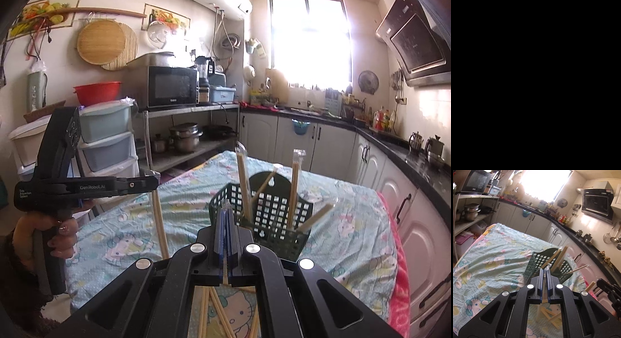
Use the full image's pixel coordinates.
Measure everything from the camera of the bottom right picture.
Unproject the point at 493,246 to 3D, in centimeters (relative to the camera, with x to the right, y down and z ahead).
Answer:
(-23.3, -3.8, 38.3)

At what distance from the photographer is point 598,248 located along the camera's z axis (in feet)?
3.331

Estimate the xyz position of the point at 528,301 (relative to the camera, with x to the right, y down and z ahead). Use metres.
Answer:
(-0.009, 0.045, 0.066)

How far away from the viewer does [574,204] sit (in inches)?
72.12

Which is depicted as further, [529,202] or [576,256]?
[529,202]

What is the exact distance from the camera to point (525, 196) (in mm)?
1690

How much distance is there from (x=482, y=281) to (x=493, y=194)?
58.32 inches

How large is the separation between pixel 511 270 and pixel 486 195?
1.068m

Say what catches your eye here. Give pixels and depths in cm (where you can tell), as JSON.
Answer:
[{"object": "black counter", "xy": [593, 250]}, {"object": "dark green lattice basket", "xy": [538, 263], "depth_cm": 32.4}, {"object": "cartoon-print tablecloth", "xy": [494, 260], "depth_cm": 31.4}]

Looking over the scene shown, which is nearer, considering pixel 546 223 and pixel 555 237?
pixel 555 237

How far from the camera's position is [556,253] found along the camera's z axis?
289mm

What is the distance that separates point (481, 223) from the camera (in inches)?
40.25

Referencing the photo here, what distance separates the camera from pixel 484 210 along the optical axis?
104.4cm

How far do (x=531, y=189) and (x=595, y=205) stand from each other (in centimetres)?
164.3

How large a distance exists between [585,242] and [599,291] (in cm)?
77.4

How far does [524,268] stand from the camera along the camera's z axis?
1.212 feet

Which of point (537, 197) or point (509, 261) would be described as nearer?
point (509, 261)

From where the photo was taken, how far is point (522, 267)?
0.366 m
